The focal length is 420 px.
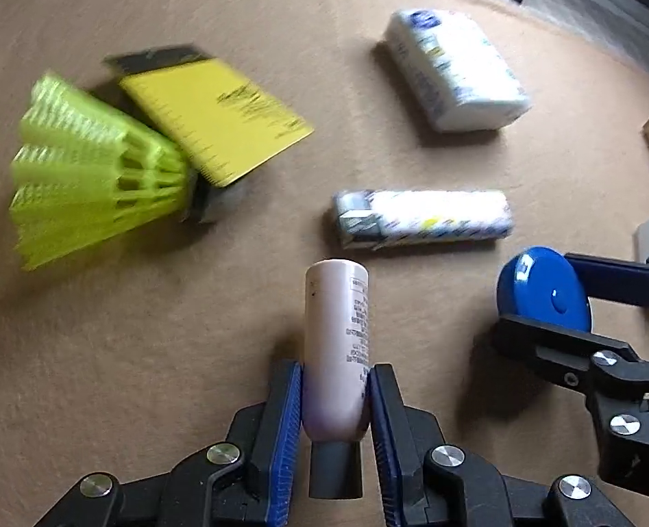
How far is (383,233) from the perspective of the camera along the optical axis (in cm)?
15.6

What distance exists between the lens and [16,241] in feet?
0.42

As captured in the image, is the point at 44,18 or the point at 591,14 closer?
the point at 44,18

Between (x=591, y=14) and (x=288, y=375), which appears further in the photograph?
(x=591, y=14)

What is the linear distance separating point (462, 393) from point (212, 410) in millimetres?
92

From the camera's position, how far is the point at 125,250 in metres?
0.14

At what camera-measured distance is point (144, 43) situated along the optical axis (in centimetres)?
17.4

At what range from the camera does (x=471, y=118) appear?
19.1 centimetres

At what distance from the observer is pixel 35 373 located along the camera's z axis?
11.5cm

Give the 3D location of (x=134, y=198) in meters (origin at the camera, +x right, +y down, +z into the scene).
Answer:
(-0.060, -0.020, 0.122)

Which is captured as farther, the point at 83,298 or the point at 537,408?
the point at 537,408

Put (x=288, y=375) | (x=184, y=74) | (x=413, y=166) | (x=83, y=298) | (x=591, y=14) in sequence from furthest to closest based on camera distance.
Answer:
(x=591, y=14) → (x=413, y=166) → (x=184, y=74) → (x=83, y=298) → (x=288, y=375)

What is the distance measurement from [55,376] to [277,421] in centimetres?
8.5

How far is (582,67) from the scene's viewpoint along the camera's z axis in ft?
0.91

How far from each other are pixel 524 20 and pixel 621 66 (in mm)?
137

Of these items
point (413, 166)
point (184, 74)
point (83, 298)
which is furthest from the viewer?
point (413, 166)

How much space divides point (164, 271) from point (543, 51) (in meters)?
0.31

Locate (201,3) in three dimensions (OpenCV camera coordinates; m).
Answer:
(-0.069, -0.144, 0.194)

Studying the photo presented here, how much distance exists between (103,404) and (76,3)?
8.44 inches

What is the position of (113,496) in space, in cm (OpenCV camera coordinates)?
(-3.9, 4.3, 6.2)

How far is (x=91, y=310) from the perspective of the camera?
12.8 cm

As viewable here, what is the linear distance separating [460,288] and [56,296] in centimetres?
15.6

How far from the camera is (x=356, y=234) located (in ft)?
0.51
